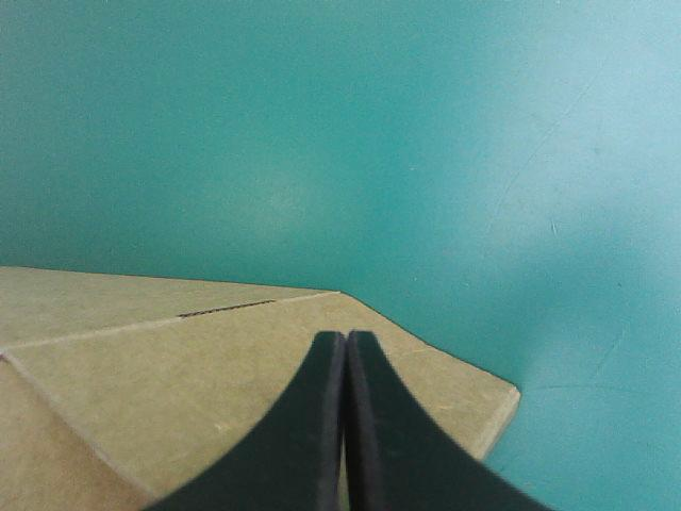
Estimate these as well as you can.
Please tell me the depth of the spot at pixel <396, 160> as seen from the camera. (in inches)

10.5 in.

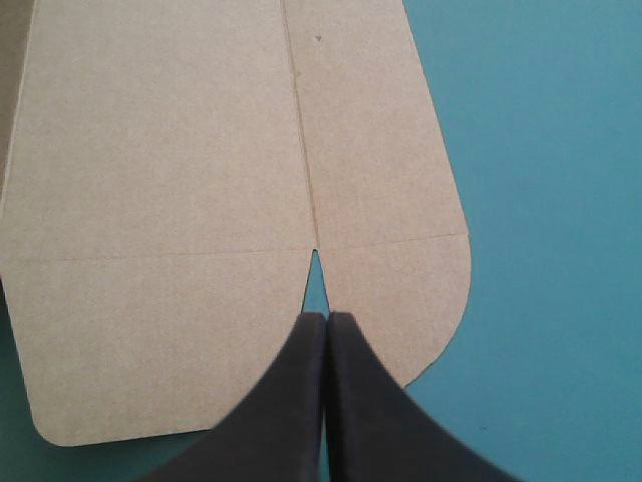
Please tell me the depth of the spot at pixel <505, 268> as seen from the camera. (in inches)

11.8 in.

